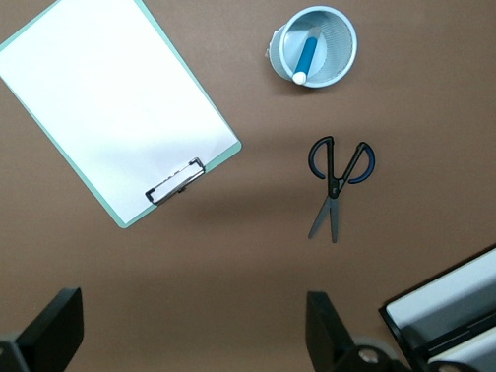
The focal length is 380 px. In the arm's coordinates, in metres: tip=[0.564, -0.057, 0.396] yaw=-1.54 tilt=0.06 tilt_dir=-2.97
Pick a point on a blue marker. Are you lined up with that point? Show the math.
Blue marker: at (300, 77)
Where the gripper would land: (210, 156)
Gap right in the picture ~ 0.103 m
Gap up in the picture ~ 0.106 m
Picture right, in the arm's axes = (cos(yaw), sin(yaw)) = (cos(-1.54), sin(-1.54)) = (0.031, -1.000)
Picture up, in the arm's axes = (-sin(yaw), cos(yaw)) = (1.000, 0.031)
Move = gap right * picture right + gap up * picture up = 0.103 * (0.031, -1.000) + 0.106 * (1.000, 0.031) = (0.109, -0.100) m
Target = tip + move = (0.564, -0.057) + (0.109, -0.100) = (0.673, -0.157) m
Length of the move = sqrt(0.109**2 + (-0.100)**2) = 0.148 m
Lined up (within 0.02 m)? 0.148 >= 0.02, so no
